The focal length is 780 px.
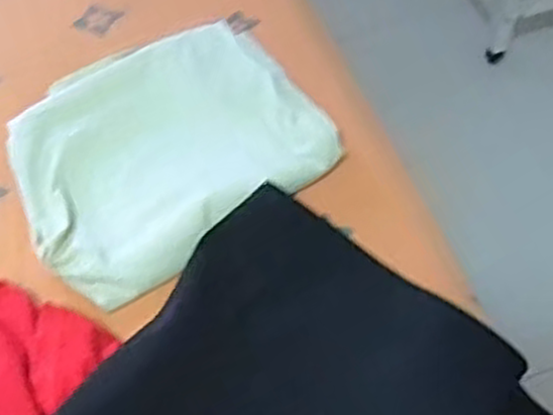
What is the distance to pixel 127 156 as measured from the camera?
699 millimetres

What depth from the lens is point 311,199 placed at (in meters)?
0.697

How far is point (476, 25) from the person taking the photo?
1.503 metres

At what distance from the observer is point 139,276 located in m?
0.659

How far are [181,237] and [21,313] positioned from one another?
14.4 centimetres

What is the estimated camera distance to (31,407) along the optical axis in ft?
1.813

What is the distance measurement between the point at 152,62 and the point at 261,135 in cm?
13.7

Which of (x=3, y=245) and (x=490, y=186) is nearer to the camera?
(x=3, y=245)

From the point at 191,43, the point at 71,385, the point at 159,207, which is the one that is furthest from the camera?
the point at 191,43

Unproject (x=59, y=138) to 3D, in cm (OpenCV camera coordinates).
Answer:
(-19.8, -6.2, 70.5)

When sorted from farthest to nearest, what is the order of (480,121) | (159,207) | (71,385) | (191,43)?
(480,121), (191,43), (159,207), (71,385)

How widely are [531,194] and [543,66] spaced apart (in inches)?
9.84

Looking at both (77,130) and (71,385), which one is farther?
(77,130)

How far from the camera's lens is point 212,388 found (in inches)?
21.47

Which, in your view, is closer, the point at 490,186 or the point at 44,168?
the point at 44,168

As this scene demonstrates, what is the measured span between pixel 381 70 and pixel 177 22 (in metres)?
1.043

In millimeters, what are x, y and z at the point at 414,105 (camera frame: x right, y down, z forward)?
(304, -225, 1733)

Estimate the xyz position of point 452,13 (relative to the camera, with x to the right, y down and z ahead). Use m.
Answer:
(0.352, -0.387, 1.566)

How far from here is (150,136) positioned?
0.709 meters

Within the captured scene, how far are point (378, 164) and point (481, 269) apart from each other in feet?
3.247

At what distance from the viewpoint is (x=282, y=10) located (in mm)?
880

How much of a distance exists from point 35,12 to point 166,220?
0.356m

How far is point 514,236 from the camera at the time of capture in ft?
5.160
